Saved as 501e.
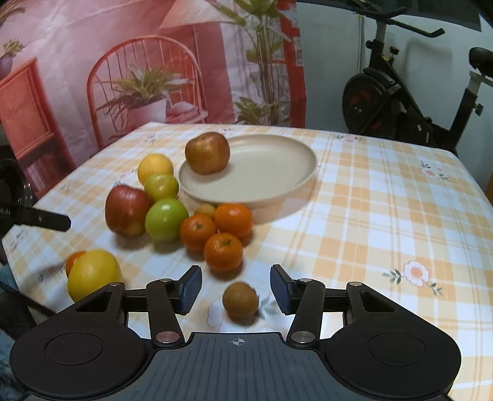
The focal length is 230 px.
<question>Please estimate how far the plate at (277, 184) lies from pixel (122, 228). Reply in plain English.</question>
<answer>The distance separating the plate at (277, 184) and pixel (122, 228) is roughly 200 mm.</answer>
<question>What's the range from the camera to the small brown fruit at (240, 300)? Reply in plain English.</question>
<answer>Seen from the camera, the small brown fruit at (240, 300) lies at a depth of 162 mm.</answer>
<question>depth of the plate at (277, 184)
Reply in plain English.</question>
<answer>The z-distance from the camera to the plate at (277, 184) is 299 mm.</answer>
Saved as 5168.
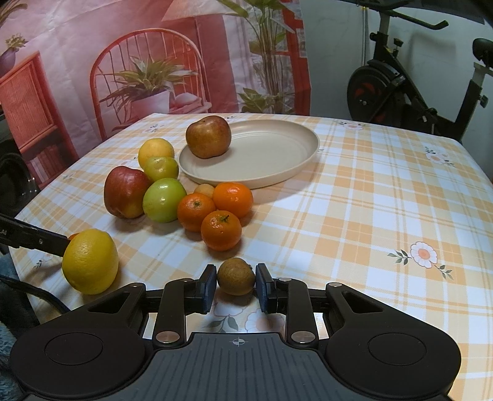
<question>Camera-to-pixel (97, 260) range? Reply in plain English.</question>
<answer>Seen from the camera, pixel (97, 260) lies at a depth of 165 mm.</answer>
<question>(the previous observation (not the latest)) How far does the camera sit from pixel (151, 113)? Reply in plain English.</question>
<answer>The camera's distance to pixel (151, 113) comes out to 715 mm.</answer>
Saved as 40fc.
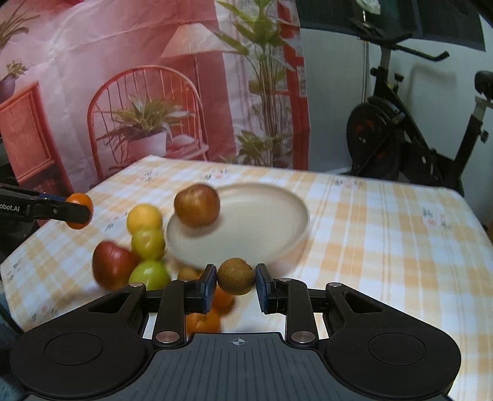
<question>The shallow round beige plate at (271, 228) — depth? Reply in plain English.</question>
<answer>From the look of it, the shallow round beige plate at (271, 228) is 316 mm from the camera.</answer>
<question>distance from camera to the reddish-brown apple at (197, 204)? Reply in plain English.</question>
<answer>The reddish-brown apple at (197, 204) lies at roughly 307 mm from the camera.</answer>
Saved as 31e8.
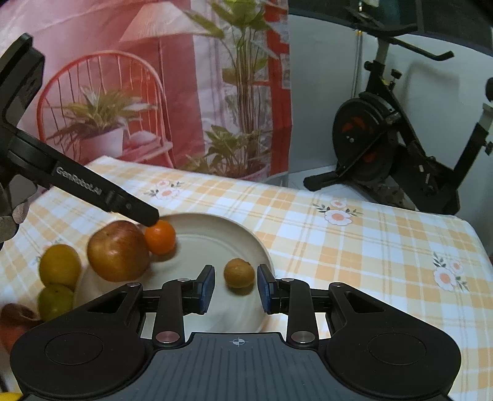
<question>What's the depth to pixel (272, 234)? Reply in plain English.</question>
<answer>From the viewpoint of this photo, pixel (272, 234) is 275 mm away.</answer>
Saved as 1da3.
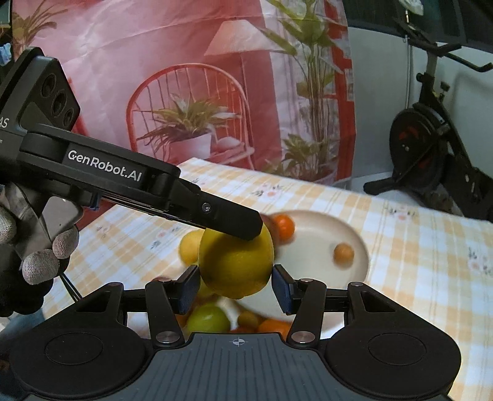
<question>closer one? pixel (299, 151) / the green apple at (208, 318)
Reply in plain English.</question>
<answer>Of pixel (299, 151) and the green apple at (208, 318), the one in front from the camera's view is the green apple at (208, 318).</answer>
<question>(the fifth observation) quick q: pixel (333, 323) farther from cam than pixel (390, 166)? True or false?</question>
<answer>False</answer>
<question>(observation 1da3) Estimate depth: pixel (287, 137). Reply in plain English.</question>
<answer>From the look of it, pixel (287, 137) is 840 mm from the camera.</answer>
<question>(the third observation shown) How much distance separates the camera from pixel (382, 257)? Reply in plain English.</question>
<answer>The distance between the lens and pixel (382, 257) is 240 mm.</answer>
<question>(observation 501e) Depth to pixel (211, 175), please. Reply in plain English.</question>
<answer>Seen from the camera, pixel (211, 175) lies at a depth of 343 mm.</answer>
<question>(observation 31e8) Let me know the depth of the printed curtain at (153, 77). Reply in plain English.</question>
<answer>Seen from the camera, the printed curtain at (153, 77) lies at a depth of 563 mm.</answer>
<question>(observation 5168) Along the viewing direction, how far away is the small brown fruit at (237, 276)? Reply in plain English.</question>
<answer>The distance from the camera to the small brown fruit at (237, 276) is 139 mm.</answer>
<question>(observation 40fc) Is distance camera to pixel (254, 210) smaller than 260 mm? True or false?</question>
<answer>False</answer>
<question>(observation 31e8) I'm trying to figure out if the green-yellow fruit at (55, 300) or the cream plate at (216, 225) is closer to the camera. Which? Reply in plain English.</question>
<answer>Comparing the green-yellow fruit at (55, 300) and the cream plate at (216, 225), the smaller distance from the camera belongs to the green-yellow fruit.</answer>
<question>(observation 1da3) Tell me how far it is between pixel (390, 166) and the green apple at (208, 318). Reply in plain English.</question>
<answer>Between pixel (390, 166) and the green apple at (208, 318), the distance is 1640 mm.</answer>
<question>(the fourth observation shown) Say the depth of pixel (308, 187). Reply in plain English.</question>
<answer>From where the picture was taken, pixel (308, 187) is about 1260 mm away.</answer>
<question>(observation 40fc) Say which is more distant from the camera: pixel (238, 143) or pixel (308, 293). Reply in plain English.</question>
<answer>Comparing how far pixel (238, 143) and pixel (308, 293) are from the camera, the farther is pixel (238, 143).</answer>
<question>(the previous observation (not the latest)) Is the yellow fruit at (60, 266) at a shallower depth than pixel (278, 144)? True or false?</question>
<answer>True</answer>
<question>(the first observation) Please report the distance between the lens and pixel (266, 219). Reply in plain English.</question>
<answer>The camera's distance to pixel (266, 219) comes out to 259 mm.</answer>
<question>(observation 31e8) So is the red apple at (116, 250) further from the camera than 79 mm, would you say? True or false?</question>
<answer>True</answer>
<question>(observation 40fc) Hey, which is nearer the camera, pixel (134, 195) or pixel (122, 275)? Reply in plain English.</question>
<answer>Comparing pixel (134, 195) with pixel (122, 275), the nearer to the camera is pixel (122, 275).</answer>
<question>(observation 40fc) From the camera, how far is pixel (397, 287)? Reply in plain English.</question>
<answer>The scene depth at pixel (397, 287) is 199 mm.</answer>
